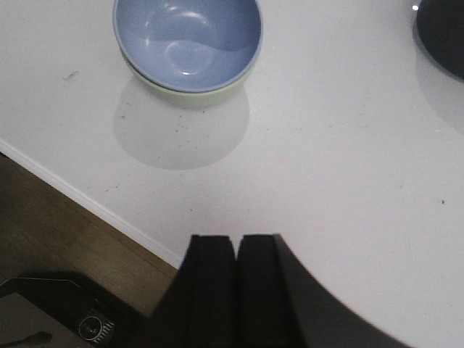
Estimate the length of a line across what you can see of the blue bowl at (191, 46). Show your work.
Physical span ≈ 12.6 cm
Edges: (119, 46), (259, 46)
Span in pixels = 259 - 119 = 140 px
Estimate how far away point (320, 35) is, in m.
0.428
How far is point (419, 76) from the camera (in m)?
0.417
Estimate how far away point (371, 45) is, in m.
0.429
